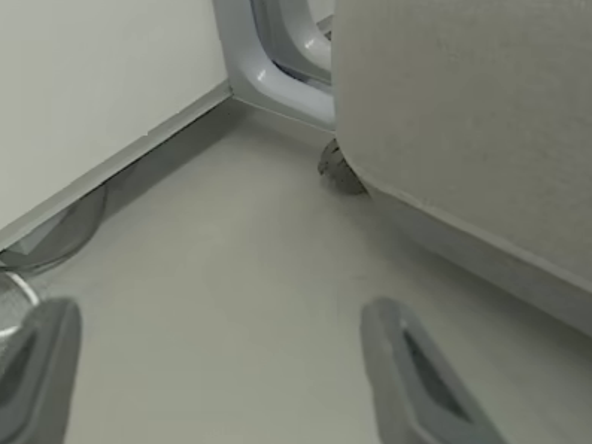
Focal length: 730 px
which of the spot at pixel (297, 395) and the spot at pixel (264, 294) does the camera see from farther away Answer: The spot at pixel (264, 294).
which of the spot at pixel (509, 212) and the spot at pixel (190, 245) does the camera see from farther away Answer: The spot at pixel (190, 245).
which of the spot at pixel (146, 113) and the spot at pixel (102, 379) does the camera see from farther away Answer: The spot at pixel (146, 113).
